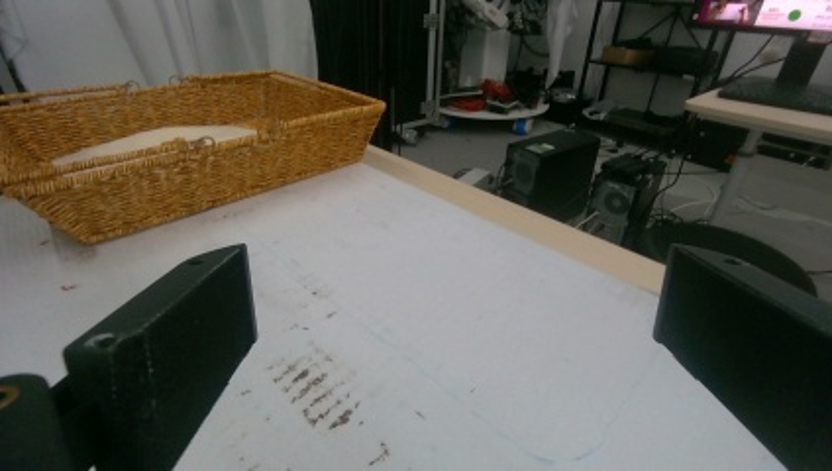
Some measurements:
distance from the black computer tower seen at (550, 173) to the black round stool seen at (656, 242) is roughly 74.4 centimetres
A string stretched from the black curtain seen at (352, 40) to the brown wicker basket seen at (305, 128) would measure 107.8 centimetres.
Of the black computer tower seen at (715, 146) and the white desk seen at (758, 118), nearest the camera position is the white desk.
